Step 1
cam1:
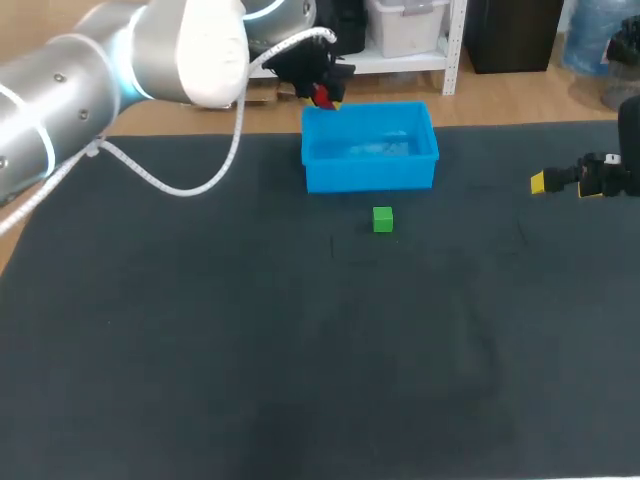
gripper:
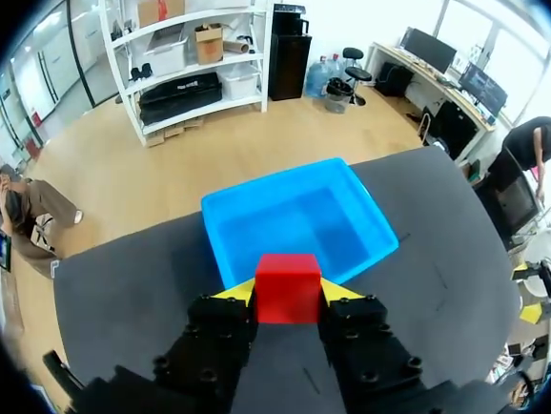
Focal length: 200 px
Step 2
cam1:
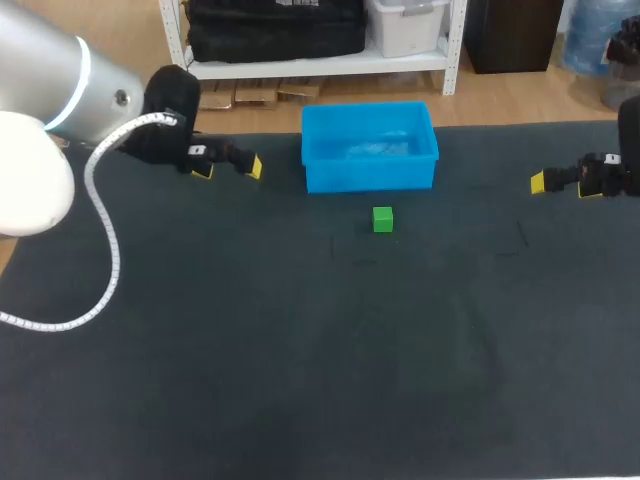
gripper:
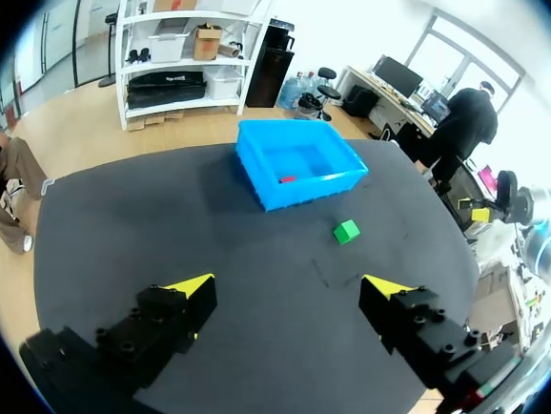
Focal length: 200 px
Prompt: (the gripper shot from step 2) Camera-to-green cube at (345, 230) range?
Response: Around 323 mm.

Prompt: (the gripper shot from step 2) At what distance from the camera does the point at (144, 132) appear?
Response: Around 1300 mm.

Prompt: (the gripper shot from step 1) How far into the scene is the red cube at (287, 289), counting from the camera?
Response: Around 97 mm.

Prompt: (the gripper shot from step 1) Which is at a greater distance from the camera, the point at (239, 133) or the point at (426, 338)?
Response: The point at (239, 133).

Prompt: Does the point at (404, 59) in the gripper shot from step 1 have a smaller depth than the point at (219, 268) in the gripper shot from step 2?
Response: No.

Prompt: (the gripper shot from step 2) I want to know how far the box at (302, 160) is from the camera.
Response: Around 435 mm.

